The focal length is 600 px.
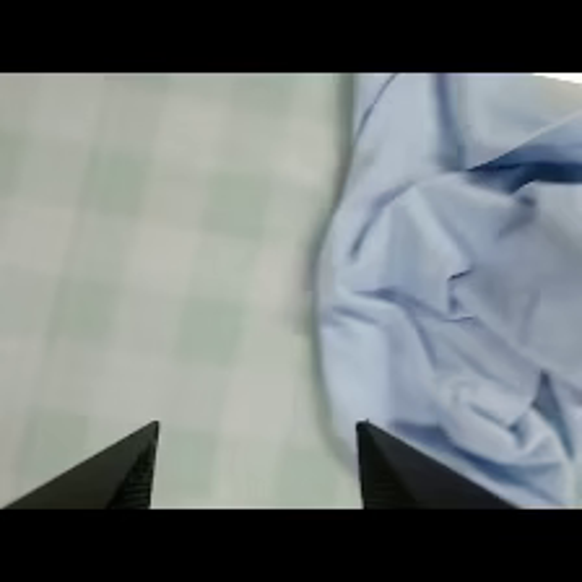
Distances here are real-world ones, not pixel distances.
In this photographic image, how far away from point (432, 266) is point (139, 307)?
190mm

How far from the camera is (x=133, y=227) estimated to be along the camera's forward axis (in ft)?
1.238

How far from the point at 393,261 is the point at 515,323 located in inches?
3.27

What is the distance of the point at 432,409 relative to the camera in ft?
1.232

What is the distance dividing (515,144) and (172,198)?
222 mm

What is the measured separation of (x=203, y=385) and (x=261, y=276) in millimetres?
79

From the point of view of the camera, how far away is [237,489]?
0.372 meters

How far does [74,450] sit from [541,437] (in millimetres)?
284

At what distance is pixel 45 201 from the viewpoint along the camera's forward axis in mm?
374

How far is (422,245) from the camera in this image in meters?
0.388

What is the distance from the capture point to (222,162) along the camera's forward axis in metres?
0.383

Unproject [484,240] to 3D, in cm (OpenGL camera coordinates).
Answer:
(14.6, 5.3, -37.6)

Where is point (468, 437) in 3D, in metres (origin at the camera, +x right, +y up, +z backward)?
(0.133, -0.070, -0.366)

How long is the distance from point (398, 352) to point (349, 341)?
3.3cm

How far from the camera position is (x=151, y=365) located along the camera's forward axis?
37.4 cm

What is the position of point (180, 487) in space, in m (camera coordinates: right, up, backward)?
(-0.045, -0.101, -0.369)

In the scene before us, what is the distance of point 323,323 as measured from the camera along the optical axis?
38.4cm

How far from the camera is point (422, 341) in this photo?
384mm
